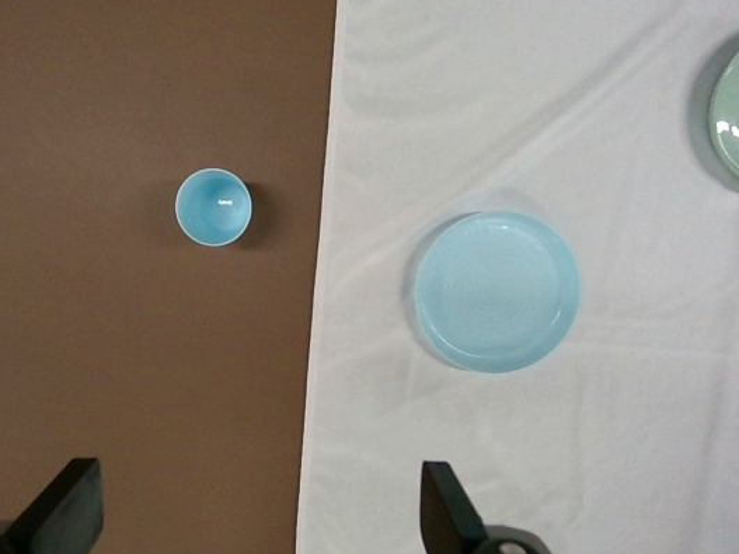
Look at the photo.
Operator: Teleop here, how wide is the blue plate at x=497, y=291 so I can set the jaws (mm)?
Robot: Around 188 millimeters, I'd say.
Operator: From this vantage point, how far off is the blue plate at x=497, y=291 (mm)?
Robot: Around 616 millimeters.
